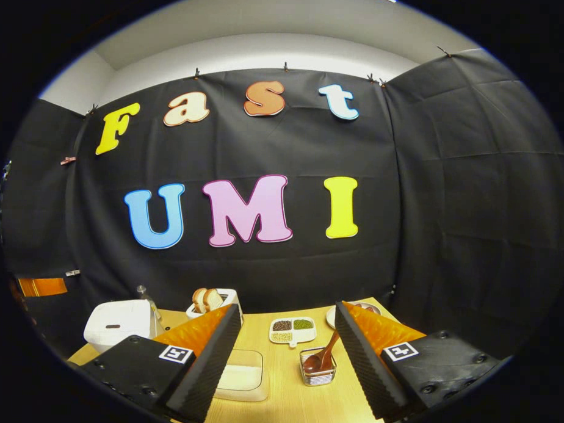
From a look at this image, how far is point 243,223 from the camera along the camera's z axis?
2.703ft

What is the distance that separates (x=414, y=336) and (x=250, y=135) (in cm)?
92.9

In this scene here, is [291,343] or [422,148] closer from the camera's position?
[291,343]

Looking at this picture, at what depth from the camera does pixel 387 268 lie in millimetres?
928

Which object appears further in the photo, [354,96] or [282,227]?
[354,96]

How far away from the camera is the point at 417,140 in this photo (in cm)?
82.1

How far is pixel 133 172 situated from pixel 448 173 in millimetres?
1489

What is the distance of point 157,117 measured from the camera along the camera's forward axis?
73.4 centimetres

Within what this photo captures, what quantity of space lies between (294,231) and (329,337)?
1.696ft

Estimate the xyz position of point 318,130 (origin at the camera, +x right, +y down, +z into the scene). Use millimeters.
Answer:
(181, -461, 895)

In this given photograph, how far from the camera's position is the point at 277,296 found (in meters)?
0.837

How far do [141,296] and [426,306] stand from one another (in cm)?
134.8

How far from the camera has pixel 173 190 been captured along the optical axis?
0.769 metres

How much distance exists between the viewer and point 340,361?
1.219 ft

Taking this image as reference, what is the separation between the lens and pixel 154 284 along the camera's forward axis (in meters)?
0.753

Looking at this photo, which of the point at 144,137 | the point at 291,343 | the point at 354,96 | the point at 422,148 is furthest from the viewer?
the point at 354,96

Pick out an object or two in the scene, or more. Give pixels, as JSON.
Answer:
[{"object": "table", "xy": [285, 397]}, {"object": "clear chopstick holder", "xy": [317, 368]}]

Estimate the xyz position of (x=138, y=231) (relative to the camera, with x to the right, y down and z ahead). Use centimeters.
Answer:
(-66.7, 9.5, 73.5)
